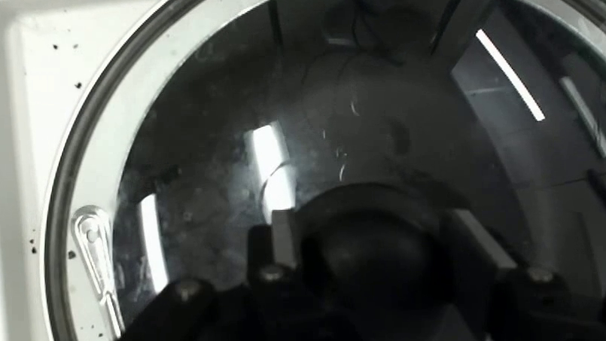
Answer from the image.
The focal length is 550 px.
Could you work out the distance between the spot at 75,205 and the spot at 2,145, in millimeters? roughly 204 millimeters
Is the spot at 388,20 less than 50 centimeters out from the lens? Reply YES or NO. YES
